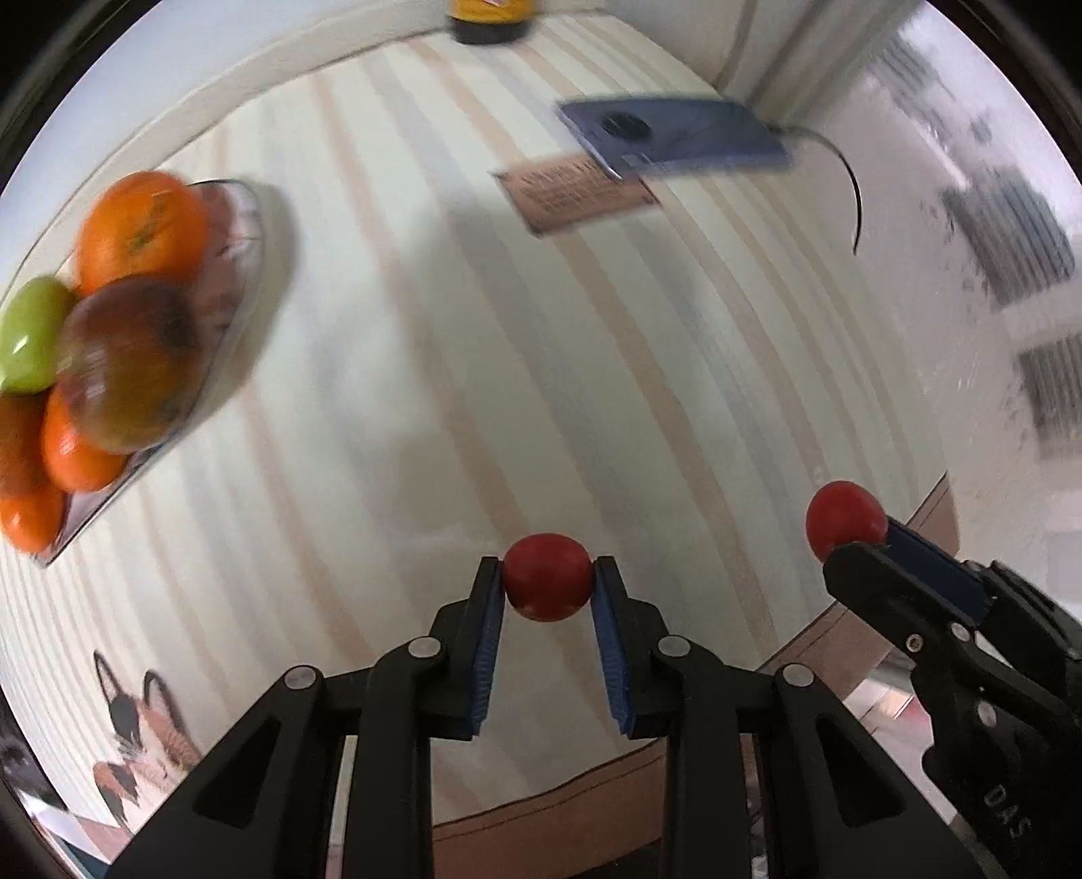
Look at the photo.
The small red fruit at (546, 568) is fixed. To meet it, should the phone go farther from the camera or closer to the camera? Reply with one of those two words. closer
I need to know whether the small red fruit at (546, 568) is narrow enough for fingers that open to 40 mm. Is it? yes
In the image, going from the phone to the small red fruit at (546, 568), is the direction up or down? down
